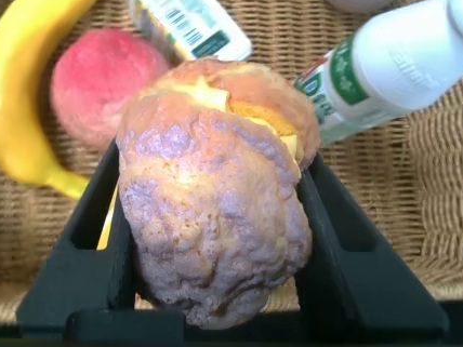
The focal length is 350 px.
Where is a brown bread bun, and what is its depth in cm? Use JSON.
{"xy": [211, 212], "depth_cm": 7.2}
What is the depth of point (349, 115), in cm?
19.2
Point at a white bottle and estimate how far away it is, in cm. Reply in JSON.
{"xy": [411, 50], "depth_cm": 14.9}
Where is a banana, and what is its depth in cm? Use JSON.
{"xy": [29, 77], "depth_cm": 21.3}
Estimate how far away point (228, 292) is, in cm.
7.8
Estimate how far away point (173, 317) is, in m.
0.060
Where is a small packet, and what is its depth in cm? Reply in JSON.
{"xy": [187, 11], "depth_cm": 22.0}
